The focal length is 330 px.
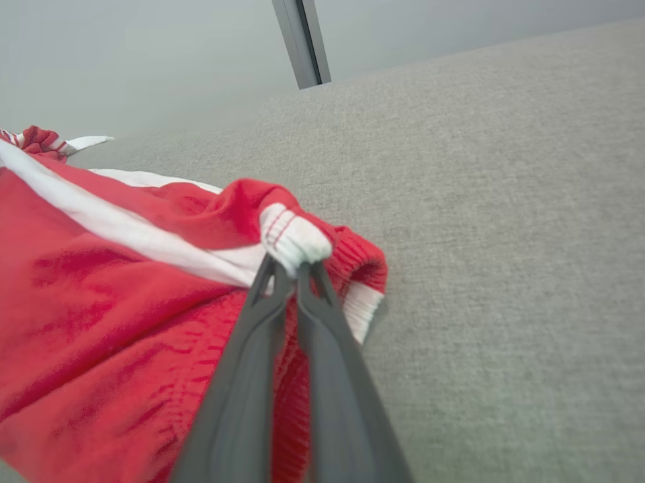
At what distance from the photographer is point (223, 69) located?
0.598 meters

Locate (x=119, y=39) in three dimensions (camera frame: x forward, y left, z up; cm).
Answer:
(56.9, 37.8, 37.9)

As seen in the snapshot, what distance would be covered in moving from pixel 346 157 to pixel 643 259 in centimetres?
14.5

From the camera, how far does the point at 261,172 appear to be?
222 millimetres

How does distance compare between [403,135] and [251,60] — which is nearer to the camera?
[403,135]

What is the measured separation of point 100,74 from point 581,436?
2.757 feet

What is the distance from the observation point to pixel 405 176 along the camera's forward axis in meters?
0.183

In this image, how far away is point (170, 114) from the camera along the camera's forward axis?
0.675 m

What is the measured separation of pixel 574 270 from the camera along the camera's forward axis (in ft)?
0.414

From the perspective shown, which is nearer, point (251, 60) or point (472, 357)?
point (472, 357)

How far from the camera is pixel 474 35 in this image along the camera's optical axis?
522 mm

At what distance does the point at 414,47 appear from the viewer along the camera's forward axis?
54.3cm

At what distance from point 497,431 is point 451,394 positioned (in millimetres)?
15

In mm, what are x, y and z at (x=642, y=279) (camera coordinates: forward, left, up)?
(118, -111, -13)

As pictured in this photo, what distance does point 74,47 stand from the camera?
58.3 cm

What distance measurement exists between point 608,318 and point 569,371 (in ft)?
0.080

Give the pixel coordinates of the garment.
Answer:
[293, 235]

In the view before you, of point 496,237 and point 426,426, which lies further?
point 496,237
